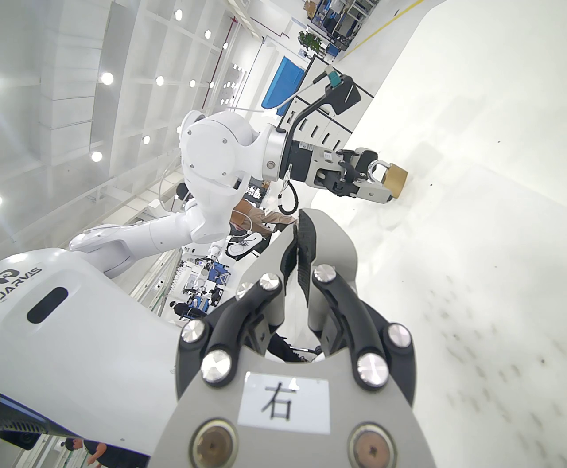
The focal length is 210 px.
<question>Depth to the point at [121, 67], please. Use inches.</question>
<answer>about 123.1 inches</answer>
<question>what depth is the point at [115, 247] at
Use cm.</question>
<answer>about 50.6 centimeters</answer>
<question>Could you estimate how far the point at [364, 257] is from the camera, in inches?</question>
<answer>about 12.8 inches</answer>
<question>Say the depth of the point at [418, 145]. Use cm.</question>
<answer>about 31.5 centimeters</answer>
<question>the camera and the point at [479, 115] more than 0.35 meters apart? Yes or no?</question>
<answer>no</answer>
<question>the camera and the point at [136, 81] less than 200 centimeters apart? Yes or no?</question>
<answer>no</answer>
